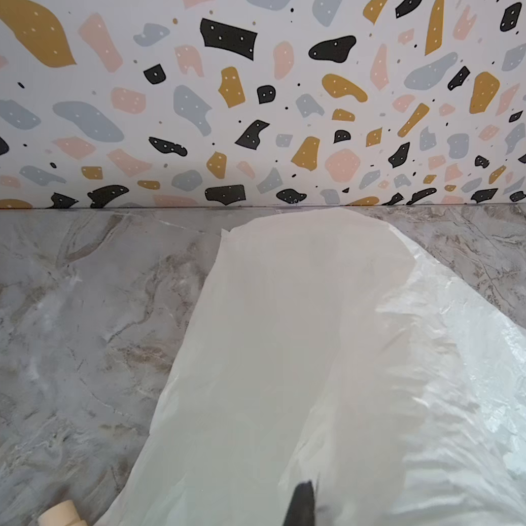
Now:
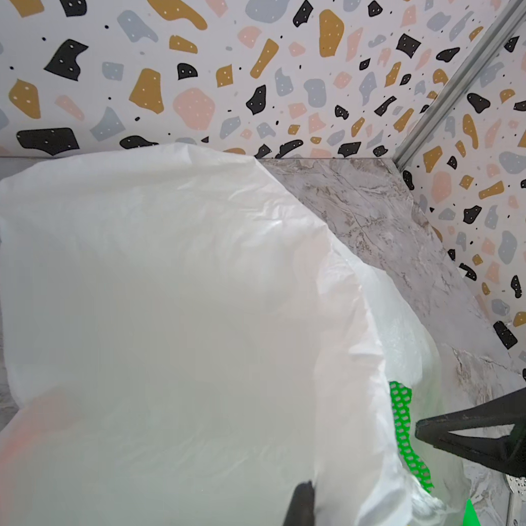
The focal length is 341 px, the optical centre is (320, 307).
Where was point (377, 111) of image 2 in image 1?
[521, 159]
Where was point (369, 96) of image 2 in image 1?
[514, 145]
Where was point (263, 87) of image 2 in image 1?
[407, 144]
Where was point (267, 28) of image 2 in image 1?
[421, 94]
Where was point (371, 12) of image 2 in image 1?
out of view
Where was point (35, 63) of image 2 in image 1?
[229, 139]
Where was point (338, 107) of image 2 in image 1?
[478, 157]
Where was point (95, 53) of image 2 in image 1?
[273, 128]
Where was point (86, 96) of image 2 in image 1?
[259, 160]
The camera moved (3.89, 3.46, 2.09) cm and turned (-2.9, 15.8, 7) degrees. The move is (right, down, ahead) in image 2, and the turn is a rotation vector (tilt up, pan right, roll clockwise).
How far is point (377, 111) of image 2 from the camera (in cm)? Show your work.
Match in image 1: (521, 159)
Lens distortion: small, but non-square pixels can throw off triangulation
Depth by eye ≈ 63.6 cm
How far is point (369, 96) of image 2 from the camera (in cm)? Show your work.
Match in image 1: (514, 145)
Lens distortion: small, but non-square pixels can throw off triangulation
Depth by eye ≈ 58.7 cm
